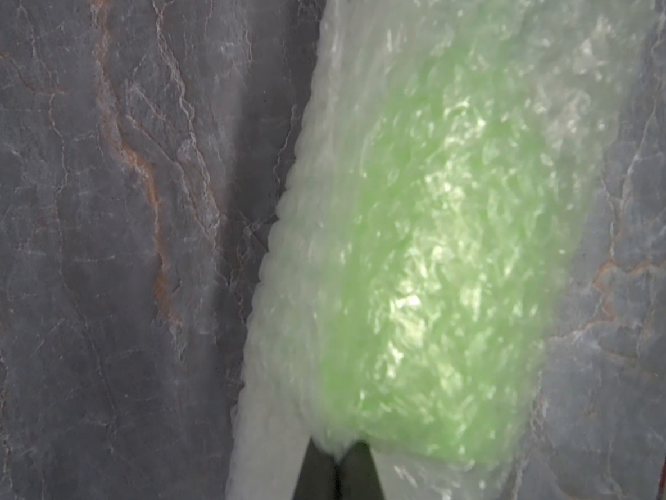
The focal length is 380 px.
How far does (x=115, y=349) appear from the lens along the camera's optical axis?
7.61 inches

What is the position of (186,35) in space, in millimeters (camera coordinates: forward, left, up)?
(176, 70, 95)

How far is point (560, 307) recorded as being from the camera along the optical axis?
0.172 m

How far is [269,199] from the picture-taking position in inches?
7.06

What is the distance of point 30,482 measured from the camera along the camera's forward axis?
0.204m

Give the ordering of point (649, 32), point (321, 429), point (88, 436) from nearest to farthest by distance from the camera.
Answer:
1. point (321, 429)
2. point (649, 32)
3. point (88, 436)

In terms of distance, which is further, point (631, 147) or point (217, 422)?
point (217, 422)

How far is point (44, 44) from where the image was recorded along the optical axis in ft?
0.597

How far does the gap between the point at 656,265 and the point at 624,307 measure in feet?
0.072

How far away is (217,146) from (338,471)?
145 millimetres

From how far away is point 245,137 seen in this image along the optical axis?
0.178 metres

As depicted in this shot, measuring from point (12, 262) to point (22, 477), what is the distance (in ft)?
0.355

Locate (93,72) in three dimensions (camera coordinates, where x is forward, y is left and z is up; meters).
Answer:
(0.181, 0.117, 0.081)

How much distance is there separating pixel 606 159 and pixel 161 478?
256 millimetres

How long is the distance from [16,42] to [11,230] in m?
0.088

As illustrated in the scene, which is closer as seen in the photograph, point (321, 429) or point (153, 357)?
point (321, 429)

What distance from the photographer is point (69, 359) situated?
0.643 feet

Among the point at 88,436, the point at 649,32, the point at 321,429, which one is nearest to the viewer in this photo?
the point at 321,429

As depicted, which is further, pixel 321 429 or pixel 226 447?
pixel 226 447

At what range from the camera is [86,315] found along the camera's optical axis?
0.633 ft

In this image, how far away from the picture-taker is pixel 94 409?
0.197 m

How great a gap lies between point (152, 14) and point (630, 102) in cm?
22.0

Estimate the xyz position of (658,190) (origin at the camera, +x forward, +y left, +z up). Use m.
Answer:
(0.164, -0.141, 0.024)
